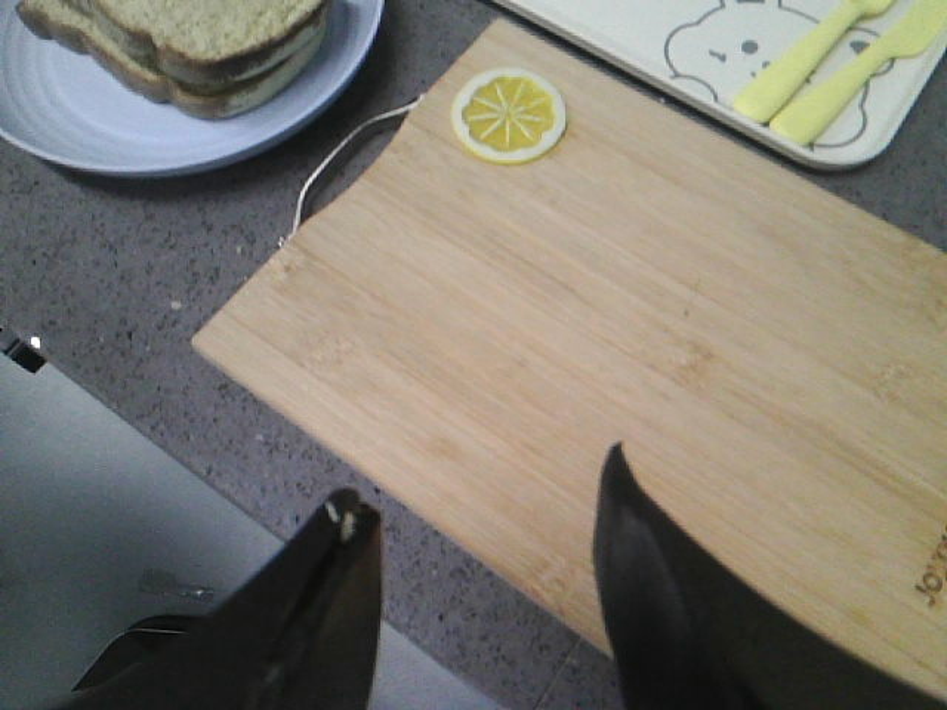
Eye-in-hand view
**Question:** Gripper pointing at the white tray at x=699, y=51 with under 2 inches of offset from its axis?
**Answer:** No.

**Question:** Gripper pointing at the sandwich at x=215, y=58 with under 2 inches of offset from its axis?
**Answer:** No.

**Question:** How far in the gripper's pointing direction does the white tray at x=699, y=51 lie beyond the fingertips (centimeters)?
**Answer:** Roughly 33.8 centimeters.

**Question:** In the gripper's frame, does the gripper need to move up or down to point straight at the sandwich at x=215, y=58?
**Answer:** Up.

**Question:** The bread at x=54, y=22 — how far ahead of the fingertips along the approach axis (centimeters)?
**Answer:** Roughly 32.5 centimeters.

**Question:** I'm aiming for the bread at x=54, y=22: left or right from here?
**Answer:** Left.

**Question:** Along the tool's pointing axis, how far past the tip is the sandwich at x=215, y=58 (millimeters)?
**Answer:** Roughly 271 millimeters.

